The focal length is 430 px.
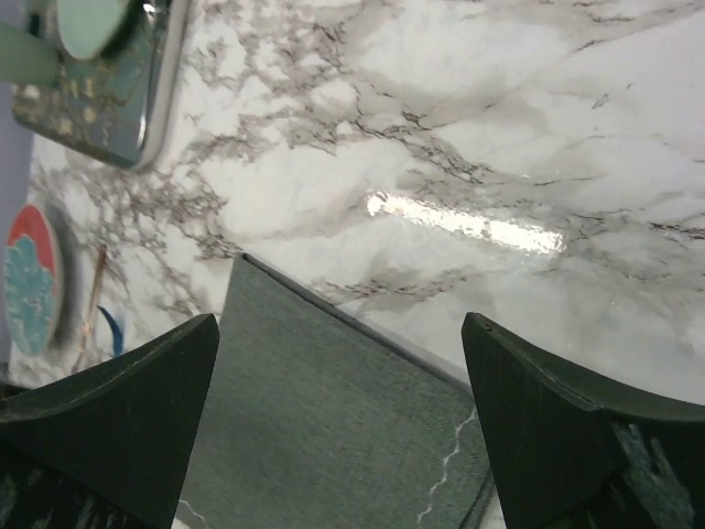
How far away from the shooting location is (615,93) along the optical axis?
20.1cm

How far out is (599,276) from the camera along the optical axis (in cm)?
20.4

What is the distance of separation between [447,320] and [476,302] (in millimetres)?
20

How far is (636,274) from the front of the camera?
0.641ft

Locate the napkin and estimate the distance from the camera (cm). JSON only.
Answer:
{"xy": [332, 431], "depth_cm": 30.1}

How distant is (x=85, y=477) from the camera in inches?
3.04

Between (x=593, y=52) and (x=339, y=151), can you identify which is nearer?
(x=593, y=52)

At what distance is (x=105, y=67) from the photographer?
1.660 feet

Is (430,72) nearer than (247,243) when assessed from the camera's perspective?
Yes

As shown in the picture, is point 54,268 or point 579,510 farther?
point 54,268

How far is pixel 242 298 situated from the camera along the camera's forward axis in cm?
35.9

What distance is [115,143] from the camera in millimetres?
492

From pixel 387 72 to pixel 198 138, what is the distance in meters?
0.208

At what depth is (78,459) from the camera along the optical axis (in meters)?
0.076

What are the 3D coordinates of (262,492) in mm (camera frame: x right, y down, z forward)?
(-73, 177, 337)

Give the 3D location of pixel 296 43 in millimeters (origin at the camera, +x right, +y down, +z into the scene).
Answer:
(-45, -170, 327)

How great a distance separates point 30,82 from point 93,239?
0.249m

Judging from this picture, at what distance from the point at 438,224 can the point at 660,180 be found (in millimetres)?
109
